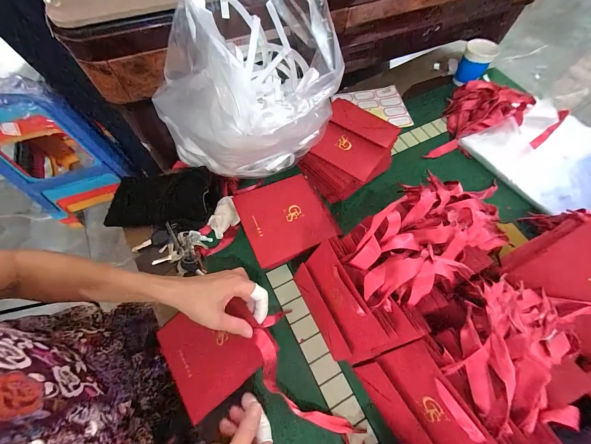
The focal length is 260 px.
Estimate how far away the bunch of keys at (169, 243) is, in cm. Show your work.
Edge pixels: (131, 250), (206, 270)
Real size ≈ 13.7 cm
Size in the image = sqrt((206 - 131)^2 + (270 - 250)^2) = 78 px
Distance from the camera = focal length * real size / size in the image = 260 * 13.7 / 78 = 45.7 cm
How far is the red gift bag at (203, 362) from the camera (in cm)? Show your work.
Edge pixels: (182, 401), (253, 339)
Real size ≈ 13.6 cm
Size in the image = sqrt((253 - 182)^2 + (401 - 339)^2) = 94 px
Distance from the camera = focal length * real size / size in the image = 260 * 13.6 / 94 = 37.6 cm
